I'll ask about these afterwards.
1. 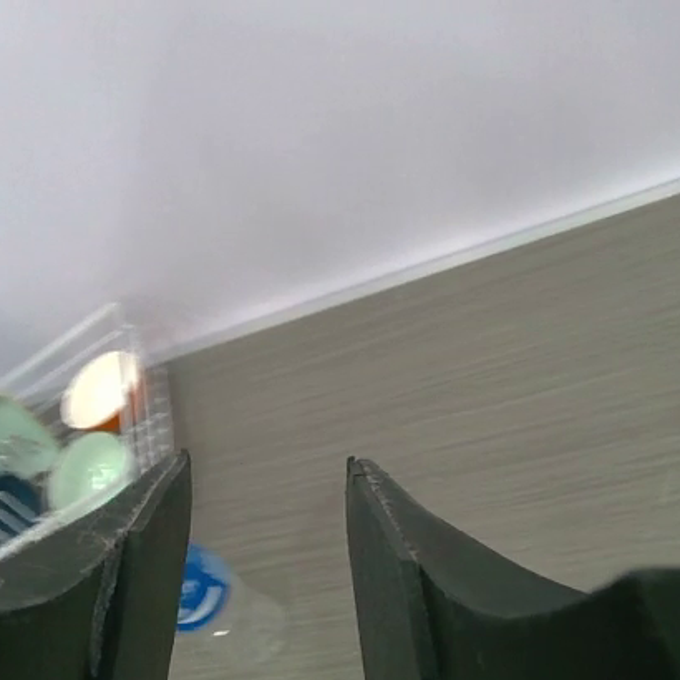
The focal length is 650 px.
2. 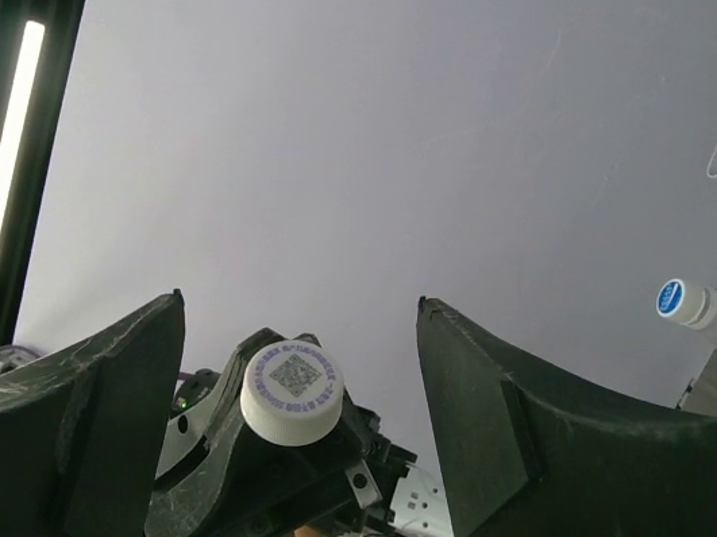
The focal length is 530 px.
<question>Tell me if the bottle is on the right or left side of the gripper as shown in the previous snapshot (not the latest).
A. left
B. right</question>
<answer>A</answer>
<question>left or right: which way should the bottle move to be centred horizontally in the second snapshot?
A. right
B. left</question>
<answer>B</answer>
